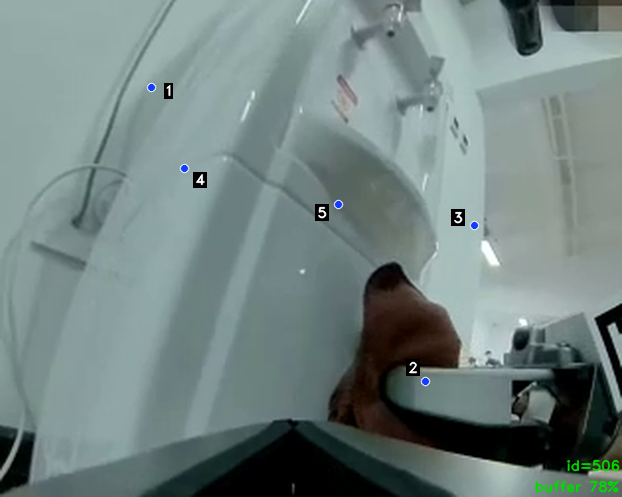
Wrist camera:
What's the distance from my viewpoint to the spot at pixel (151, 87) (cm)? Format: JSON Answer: {"value_cm": 38.4}
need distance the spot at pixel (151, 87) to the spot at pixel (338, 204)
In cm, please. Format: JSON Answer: {"value_cm": 37.8}
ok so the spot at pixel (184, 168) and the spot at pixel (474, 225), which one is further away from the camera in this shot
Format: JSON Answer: {"value": "spot at pixel (474, 225)"}
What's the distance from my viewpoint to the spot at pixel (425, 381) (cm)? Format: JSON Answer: {"value_cm": 14.7}
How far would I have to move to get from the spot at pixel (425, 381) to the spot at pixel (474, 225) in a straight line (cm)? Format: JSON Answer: {"value_cm": 147.0}
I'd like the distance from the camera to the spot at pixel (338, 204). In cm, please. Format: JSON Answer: {"value_cm": 19.6}
